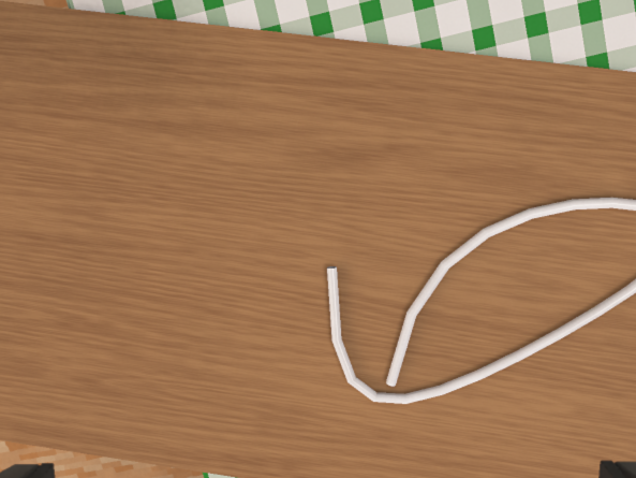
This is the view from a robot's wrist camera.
estimated 3D distance, the spot at (280, 257) to the spot at (44, 189) ... 11.8 cm
the spot at (280, 257) camera range ... 33.1 cm
range the spot at (536, 57) to the spot at (94, 106) ... 20.0 cm
distance from the spot at (422, 113) to the spot at (493, 206) ... 5.3 cm
the spot at (422, 113) depth ... 31.2 cm
distance camera to the spot at (94, 106) ... 32.5 cm
